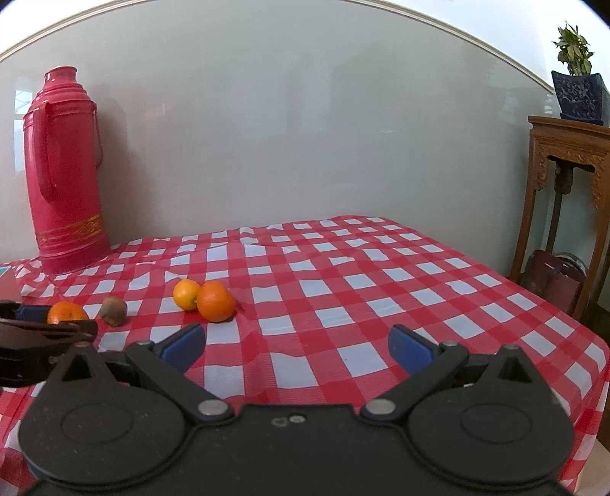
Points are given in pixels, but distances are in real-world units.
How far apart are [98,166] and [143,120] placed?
0.130m

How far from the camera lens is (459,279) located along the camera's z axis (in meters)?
0.317

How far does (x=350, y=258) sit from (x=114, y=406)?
363mm

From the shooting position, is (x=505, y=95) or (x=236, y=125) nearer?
(x=236, y=125)

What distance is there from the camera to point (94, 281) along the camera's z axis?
13.04 inches

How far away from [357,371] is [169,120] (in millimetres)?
519

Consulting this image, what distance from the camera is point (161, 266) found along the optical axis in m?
0.369

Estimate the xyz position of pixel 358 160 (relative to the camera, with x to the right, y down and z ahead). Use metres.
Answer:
(0.130, -0.211, 0.574)

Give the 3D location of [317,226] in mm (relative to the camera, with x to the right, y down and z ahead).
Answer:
(38, -64, 547)

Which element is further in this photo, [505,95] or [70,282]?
[505,95]

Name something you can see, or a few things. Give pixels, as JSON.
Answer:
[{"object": "carved wooden stand", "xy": [568, 160]}, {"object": "potted plant", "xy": [578, 76]}]

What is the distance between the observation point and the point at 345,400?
0.551ft

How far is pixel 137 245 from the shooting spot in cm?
45.9

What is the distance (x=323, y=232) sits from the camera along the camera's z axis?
504 millimetres

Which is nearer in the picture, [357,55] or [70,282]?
[70,282]

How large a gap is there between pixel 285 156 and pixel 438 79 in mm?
454

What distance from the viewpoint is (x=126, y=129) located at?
0.434 m

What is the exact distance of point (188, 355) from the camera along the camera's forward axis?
0.107 meters
